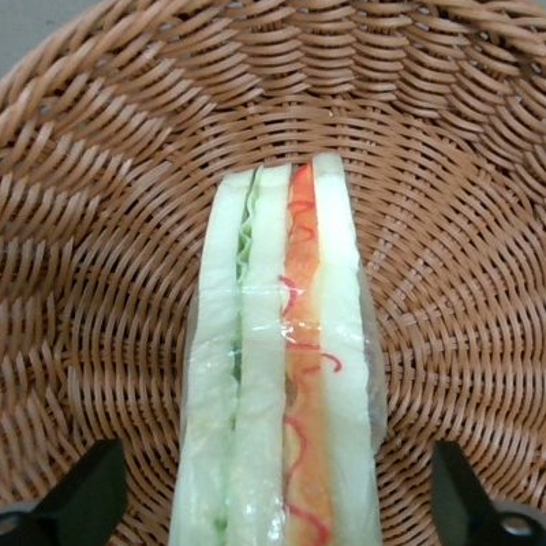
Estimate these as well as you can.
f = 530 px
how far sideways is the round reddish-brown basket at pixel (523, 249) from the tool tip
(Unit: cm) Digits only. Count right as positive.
9.7
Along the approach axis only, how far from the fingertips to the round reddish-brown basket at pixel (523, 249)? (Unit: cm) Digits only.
6.6
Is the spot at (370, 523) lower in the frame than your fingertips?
yep
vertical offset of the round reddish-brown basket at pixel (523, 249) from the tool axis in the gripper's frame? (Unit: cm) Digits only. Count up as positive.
5.6
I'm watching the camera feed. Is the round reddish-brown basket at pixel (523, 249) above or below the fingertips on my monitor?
above
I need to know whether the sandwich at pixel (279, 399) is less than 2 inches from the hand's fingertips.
yep
